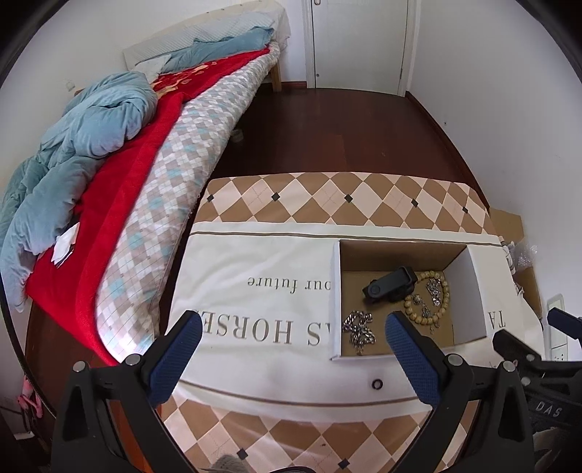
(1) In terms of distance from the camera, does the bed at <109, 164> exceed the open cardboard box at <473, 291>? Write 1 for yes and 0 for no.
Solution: 1
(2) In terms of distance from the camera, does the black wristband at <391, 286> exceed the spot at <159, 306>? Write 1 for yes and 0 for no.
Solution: 0
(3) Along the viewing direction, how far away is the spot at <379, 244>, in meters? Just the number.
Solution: 0.236
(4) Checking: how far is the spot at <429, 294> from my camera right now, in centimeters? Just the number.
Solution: 26.2
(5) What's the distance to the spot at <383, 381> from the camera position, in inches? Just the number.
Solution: 8.4
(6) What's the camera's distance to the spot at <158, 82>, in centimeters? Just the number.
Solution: 103.2
